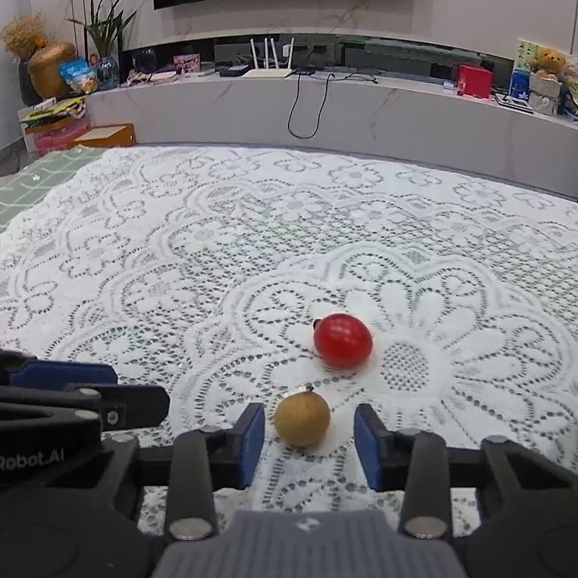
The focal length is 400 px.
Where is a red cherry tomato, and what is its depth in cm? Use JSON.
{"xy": [343, 340], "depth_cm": 21.4}
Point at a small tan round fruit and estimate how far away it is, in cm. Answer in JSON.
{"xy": [302, 417], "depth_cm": 18.0}
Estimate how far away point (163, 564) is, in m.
0.046
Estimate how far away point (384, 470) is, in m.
0.096
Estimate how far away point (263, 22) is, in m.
1.474
